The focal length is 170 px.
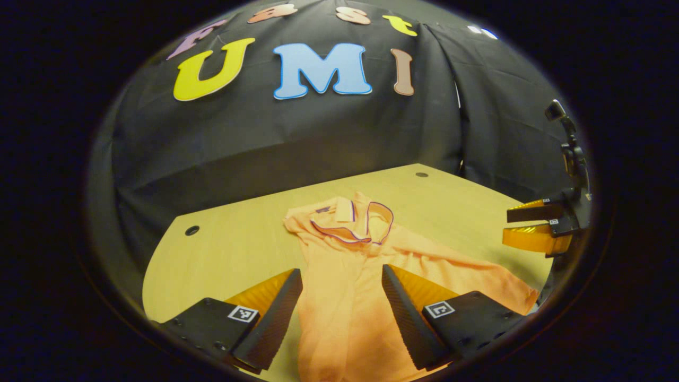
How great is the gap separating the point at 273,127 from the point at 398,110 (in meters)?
0.551

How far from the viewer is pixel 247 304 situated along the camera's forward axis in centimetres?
7.0

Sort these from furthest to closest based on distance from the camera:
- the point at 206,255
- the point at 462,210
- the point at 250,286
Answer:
the point at 462,210
the point at 206,255
the point at 250,286

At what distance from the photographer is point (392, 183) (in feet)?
2.091

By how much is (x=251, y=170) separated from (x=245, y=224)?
0.838 feet

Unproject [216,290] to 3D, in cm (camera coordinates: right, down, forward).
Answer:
(-24.0, 21.3, 21.2)

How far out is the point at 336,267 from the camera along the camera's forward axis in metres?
0.281

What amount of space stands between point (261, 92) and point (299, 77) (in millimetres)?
160

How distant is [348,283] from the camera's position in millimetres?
247

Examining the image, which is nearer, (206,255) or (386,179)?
(206,255)

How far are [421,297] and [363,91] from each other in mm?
754

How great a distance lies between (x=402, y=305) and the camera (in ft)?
0.254

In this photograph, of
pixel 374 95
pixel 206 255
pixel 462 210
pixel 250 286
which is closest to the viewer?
pixel 250 286

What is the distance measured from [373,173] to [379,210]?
41.3 centimetres

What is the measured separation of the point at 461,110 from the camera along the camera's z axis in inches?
26.59

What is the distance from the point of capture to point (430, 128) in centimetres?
74.1

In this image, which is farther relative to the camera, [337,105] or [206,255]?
[337,105]

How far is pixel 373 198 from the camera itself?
0.542 m

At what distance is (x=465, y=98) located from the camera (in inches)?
23.50

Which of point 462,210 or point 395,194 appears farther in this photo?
point 395,194

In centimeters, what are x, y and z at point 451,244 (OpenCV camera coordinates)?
(24.5, 12.5, 29.7)

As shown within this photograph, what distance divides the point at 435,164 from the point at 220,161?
3.501 ft

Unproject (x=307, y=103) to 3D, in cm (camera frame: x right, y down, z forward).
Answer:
(-12.1, -39.4, 55.4)
